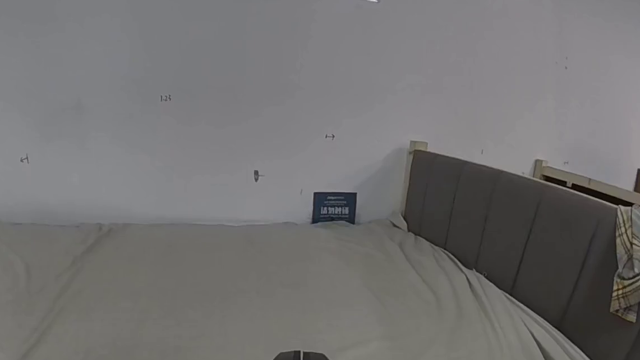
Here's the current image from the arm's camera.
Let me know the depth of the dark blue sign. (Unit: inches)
49.5 inches
